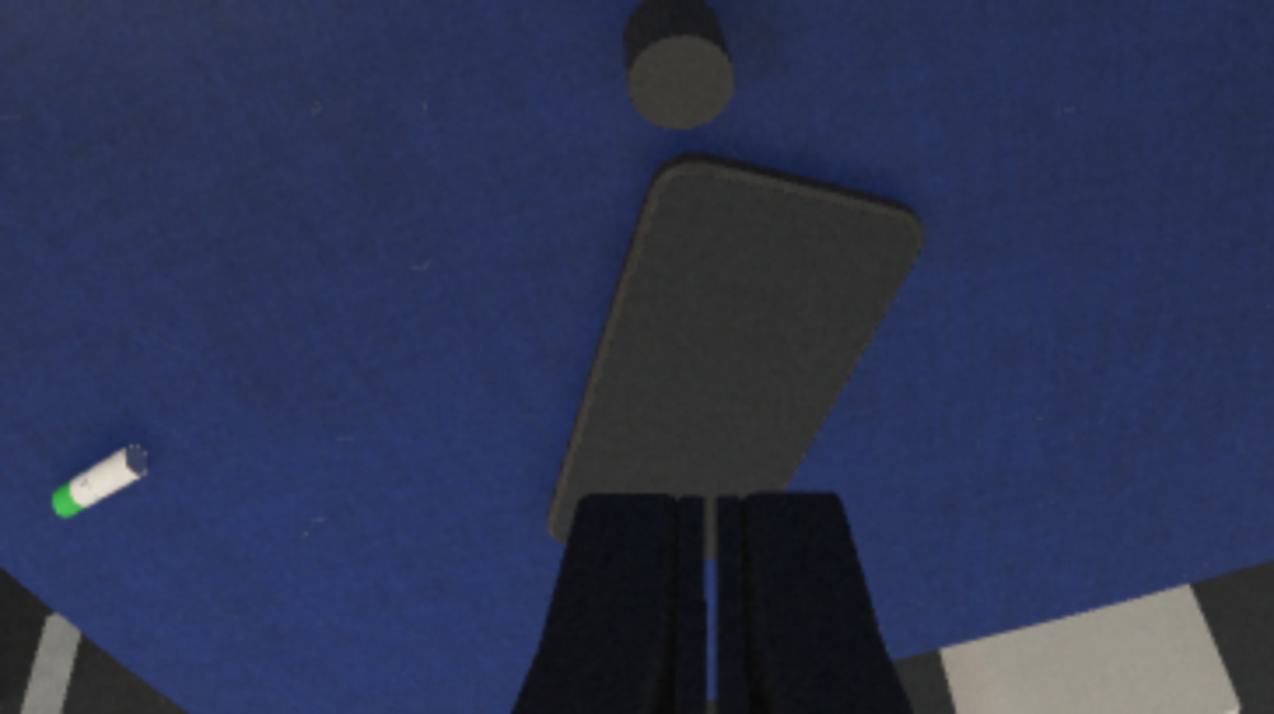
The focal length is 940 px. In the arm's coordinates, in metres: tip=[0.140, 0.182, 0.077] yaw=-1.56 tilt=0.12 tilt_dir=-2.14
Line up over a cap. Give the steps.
Cap: pixel (677, 61)
Going straight down, the gripper lands at: (647, 72)
Gap right in the picture ≈ 0.006 m
Gap up in the picture ≈ 0.002 m
Picture right, in the arm's axes = (cos(yaw), sin(yaw)) = (cos(-1.56), sin(-1.56)) = (0.011, -1.000)
Picture up, in the arm's axes = (-sin(yaw), cos(yaw)) = (1.000, 0.011)
Move = gap right * picture right + gap up * picture up = 0.006 * (0.011, -1.000) + 0.002 * (1.000, 0.011) = (0.002, -0.006) m
Goal = tip + move = (0.140, 0.182) + (0.002, -0.006) = (0.142, 0.176) m
Distance to move = sqrt(0.002^2 + (-0.006)^2) = 0.006 m
Lined up before moving (within 0.02 m)? 0.006 < 0.02, so yes
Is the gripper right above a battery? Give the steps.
Battery: pixel (99, 481)
Going straight down, the gripper lands at: (647, 72)
Gap right in the picture ≈ -0.183 m
Gap up in the picture ≈ -0.117 m
Picture right, in the arm's axes = (cos(yaw), sin(yaw)) = (cos(-1.56), sin(-1.56)) = (0.011, -1.000)
Picture up, in the arm's axes = (-sin(yaw), cos(yaw)) = (1.000, 0.011)
Move = gap right * picture right + gap up * picture up = -0.183 * (0.011, -1.000) + (-0.117) * (1.000, 0.011) = (-0.119, 0.182) m
Goal = tip + move = (0.140, 0.182) + (-0.119, 0.182) = (0.021, 0.364) m
Distance to move = sqrt((-0.119)^2 + 0.182^2) = 0.217 m
Lined up (within 0.02 m)? 0.217 >= 0.02, so no
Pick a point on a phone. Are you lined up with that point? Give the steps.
Phone: pixel (729, 334)
Going straight down, the gripper lands at: (647, 72)
Gap right in the picture ≈ 0.019 m
Gap up in the picture ≈ -0.085 m
Picture right, in the arm's axes = (cos(yaw), sin(yaw)) = (cos(-1.56), sin(-1.56)) = (0.011, -1.000)
Picture up, in the arm's axes = (-sin(yaw), cos(yaw)) = (1.000, 0.011)
Move = gap right * picture right + gap up * picture up = 0.019 * (0.011, -1.000) + (-0.085) * (1.000, 0.011) = (-0.085, -0.020) m
Goal = tip + move = (0.140, 0.182) + (-0.085, -0.020) = (0.055, 0.162) m
Distance to move = sqrt((-0.085)^2 + (-0.020)^2) = 0.087 m
Lined up (within 0.02 m)? 0.087 >= 0.02, so no
